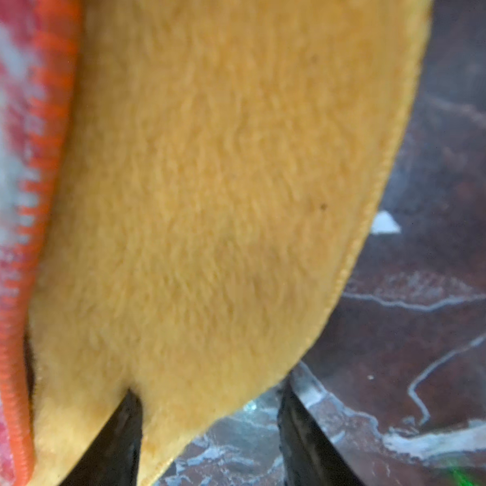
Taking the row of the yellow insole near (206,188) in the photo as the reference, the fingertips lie below it.
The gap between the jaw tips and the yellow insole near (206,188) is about 3 in.
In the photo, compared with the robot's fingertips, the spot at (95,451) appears lower.
